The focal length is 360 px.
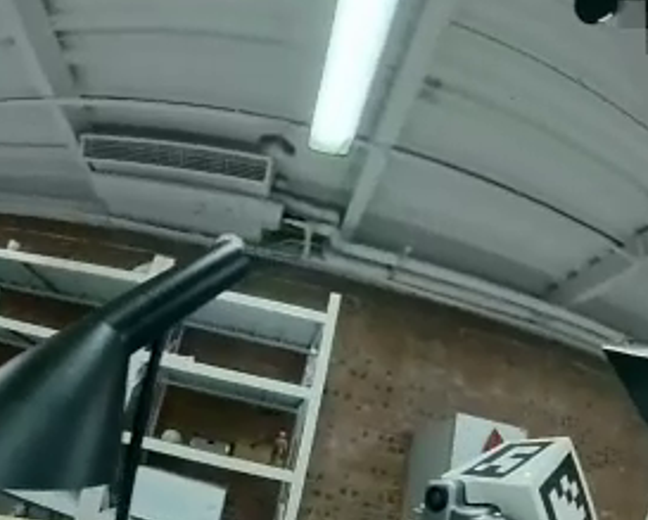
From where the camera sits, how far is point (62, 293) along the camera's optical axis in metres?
2.213

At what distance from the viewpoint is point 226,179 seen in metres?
2.258

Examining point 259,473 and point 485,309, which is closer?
point 259,473

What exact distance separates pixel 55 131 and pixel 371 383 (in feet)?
9.770

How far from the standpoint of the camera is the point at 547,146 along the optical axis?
1932 millimetres

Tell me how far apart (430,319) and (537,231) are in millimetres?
1002

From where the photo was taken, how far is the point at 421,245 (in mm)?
2894

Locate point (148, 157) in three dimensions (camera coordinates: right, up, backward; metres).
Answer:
(-1.066, 0.692, -2.172)

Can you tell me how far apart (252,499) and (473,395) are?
1.796 metres

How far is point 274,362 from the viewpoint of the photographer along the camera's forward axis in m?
2.360

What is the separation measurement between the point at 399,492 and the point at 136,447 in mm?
2403

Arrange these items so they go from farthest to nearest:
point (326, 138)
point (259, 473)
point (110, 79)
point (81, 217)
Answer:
point (81, 217) → point (110, 79) → point (326, 138) → point (259, 473)

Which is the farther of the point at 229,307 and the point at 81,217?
the point at 81,217

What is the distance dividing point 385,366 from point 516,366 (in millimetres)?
1151

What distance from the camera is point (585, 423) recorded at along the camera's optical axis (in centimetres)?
258.7

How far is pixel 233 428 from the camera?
2.036 meters

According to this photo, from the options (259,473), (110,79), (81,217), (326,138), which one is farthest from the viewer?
(81,217)

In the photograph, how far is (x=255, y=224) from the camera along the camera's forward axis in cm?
252.7

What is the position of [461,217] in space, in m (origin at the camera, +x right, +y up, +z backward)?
(0.949, 0.322, -2.550)

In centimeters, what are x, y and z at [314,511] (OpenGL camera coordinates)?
(-2.2, -157.7, -189.3)

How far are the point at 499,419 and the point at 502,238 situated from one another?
52.97 inches

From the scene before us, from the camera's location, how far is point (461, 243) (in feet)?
9.063

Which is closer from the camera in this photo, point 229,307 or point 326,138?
point 326,138
